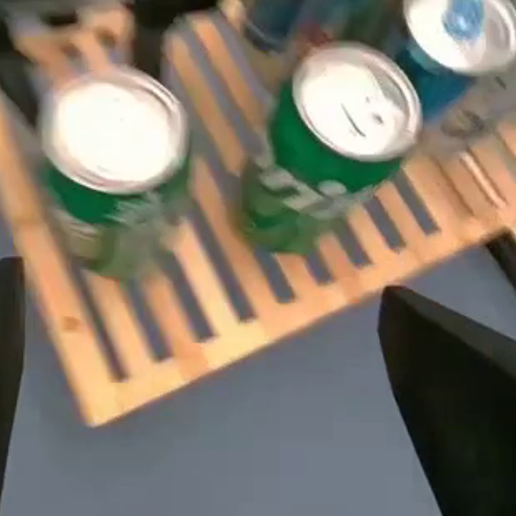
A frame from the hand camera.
1. Verify: width of the green beverage can at pixel column 345, row 119 > 3cm? (yes/no)
Yes
2. Report the point-to-point distance between the silver-and-blue can at pixel column 463, row 44 and the green beverage can at pixel column 345, row 119. Report lengths in centimeters.
6.4cm
